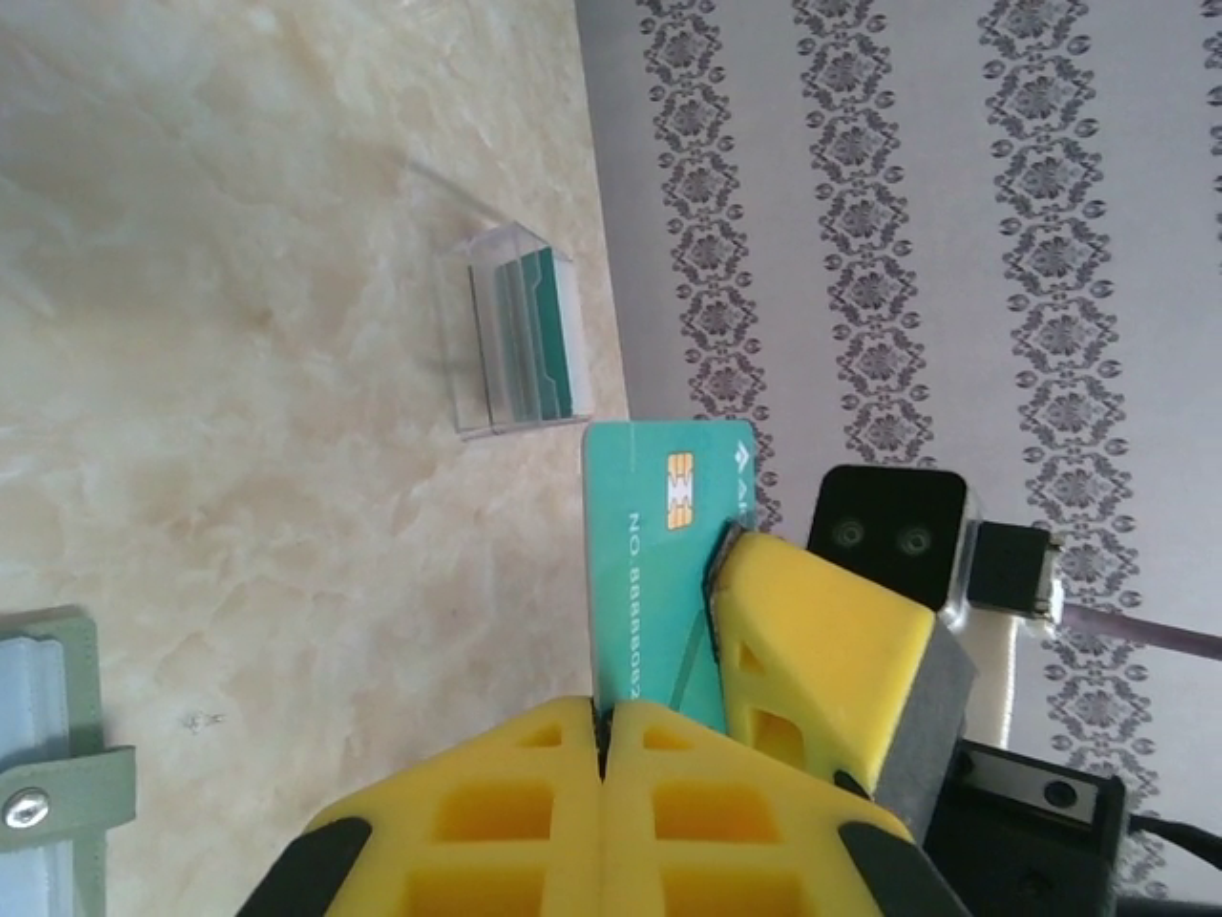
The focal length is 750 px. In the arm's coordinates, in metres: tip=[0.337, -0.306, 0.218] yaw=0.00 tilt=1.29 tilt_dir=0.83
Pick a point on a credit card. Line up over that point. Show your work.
Credit card: pixel (657, 553)
Where the gripper would land: left of the picture
Offset right in the picture ≈ 0.005 m
Offset up in the picture ≈ 0.024 m
Picture right, in the arm's axes = (cos(yaw), sin(yaw)) = (cos(0.00), sin(0.00)) = (1.000, 0.000)
Picture up, in the arm's axes = (-sin(yaw), cos(yaw)) = (0.000, 1.000)
Move = offset right × picture right + offset up × picture up = 0.005 × (1.000, 0.000) + 0.024 × (0.000, 1.000) = (0.005, 0.024) m
Target = tip + move = (0.337, -0.306) + (0.005, 0.024) = (0.342, -0.282) m
Length of the move = √(0.005² + 0.024²) = 0.025 m
Lined up already (within 0.02 m)? 0.025 ≥ 0.02, so no
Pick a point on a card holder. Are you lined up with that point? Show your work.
Card holder: pixel (46, 763)
Where the gripper would land: left of the picture
Offset right in the picture ≈ 0.047 m
Offset up in the picture ≈ -0.010 m
Picture right, in the arm's axes = (cos(yaw), sin(yaw)) = (cos(0.00), sin(0.00)) = (1.000, 0.000)
Picture up, in the arm's axes = (-sin(yaw), cos(yaw)) = (0.000, 1.000)
Move = offset right × picture right + offset up × picture up = 0.047 × (1.000, 0.000) + (-0.010) × (0.000, 1.000) = (0.047, -0.010) m
Target = tip + move = (0.337, -0.306) + (0.047, -0.010) = (0.384, -0.316) m
Length of the move = √(0.047² + (-0.010)²) = 0.048 m
Lined up (within 0.02 m)? 0.048 ≥ 0.02, so no
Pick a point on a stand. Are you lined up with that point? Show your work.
Stand: pixel (510, 335)
Where the gripper would land: left of the picture
Offset right in the picture ≈ 0.229 m
Offset up in the picture ≈ 0.206 m
Picture right, in the arm's axes = (cos(yaw), sin(yaw)) = (cos(0.00), sin(0.00)) = (1.000, 0.000)
Picture up, in the arm's axes = (-sin(yaw), cos(yaw)) = (0.000, 1.000)
Move = offset right × picture right + offset up × picture up = 0.229 × (1.000, 0.000) + 0.206 × (0.000, 1.000) = (0.229, 0.206) m
Target = tip + move = (0.337, -0.306) + (0.229, 0.206) = (0.566, -0.100) m
Length of the move = √(0.229² + 0.206²) = 0.308 m
Lined up (within 0.02 m)? 0.308 ≥ 0.02, so no
